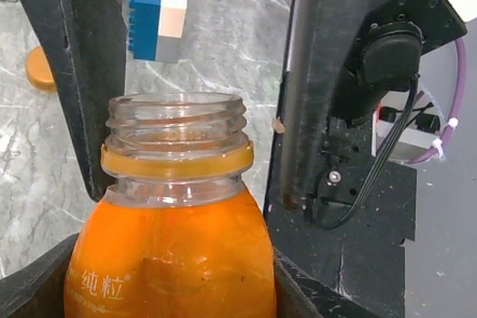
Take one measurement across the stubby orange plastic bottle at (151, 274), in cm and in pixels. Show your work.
Physical size ≈ 5.2 cm
Edge pixels: (67, 274), (272, 274)
Size in pixels = 272 − 67 = 205 px
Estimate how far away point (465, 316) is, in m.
0.321
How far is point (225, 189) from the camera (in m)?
0.104
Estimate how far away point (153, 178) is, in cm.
9.8
